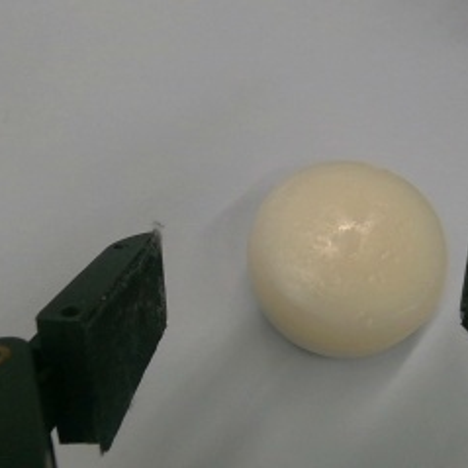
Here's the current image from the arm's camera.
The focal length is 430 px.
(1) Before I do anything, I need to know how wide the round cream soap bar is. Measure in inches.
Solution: 2.5
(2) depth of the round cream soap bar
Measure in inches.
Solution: 5.2
